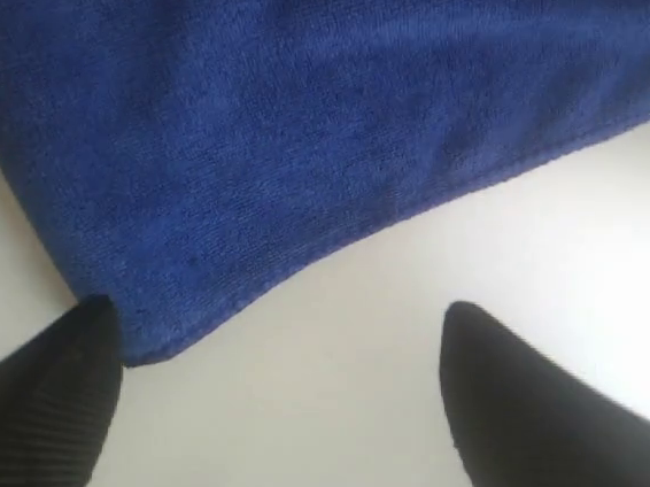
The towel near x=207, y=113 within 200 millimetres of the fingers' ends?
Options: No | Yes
Yes

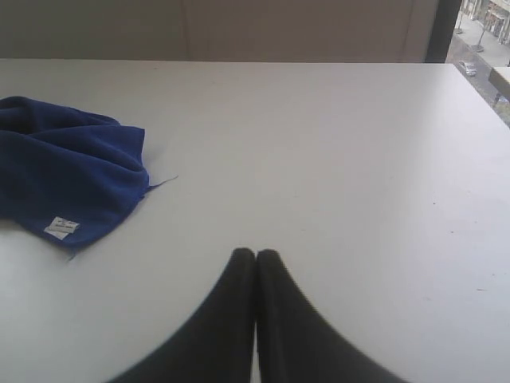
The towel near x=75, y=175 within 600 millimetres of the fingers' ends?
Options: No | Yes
Yes

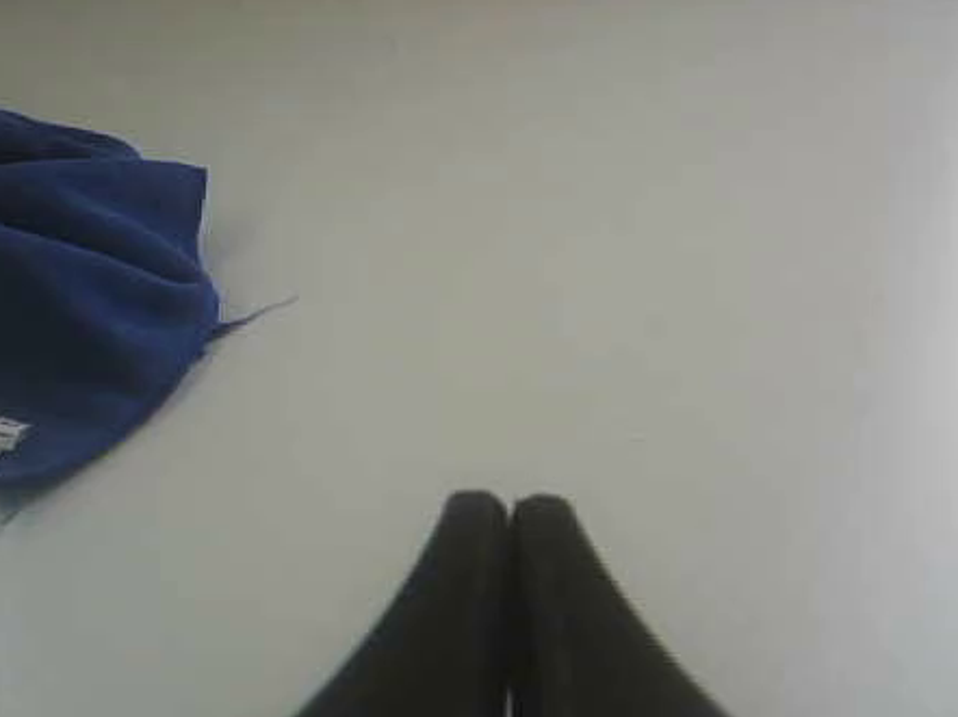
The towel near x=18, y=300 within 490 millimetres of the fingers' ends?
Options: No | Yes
Yes

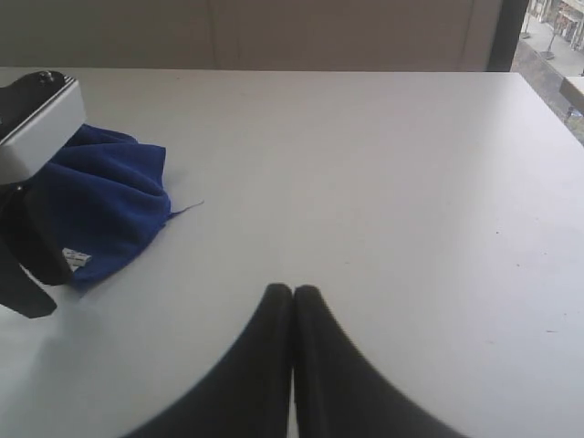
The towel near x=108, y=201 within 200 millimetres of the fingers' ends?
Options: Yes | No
No

